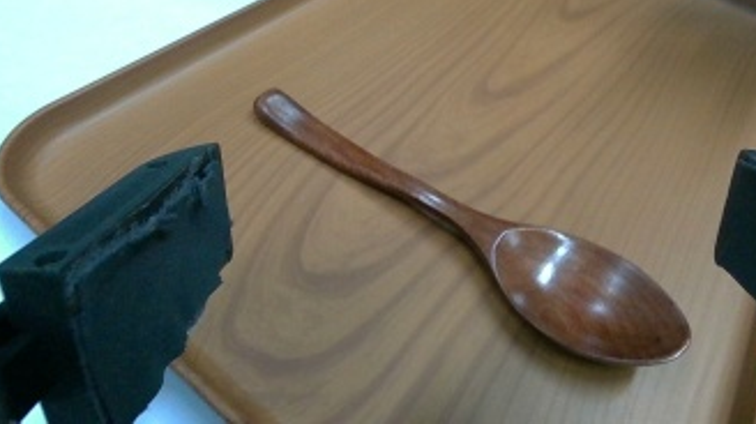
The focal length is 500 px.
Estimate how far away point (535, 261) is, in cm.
17.4
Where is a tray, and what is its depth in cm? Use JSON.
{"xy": [563, 74], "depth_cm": 26.3}
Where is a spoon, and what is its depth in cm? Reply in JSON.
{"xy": [579, 291], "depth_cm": 16.6}
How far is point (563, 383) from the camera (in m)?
0.153
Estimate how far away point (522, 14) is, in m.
0.297
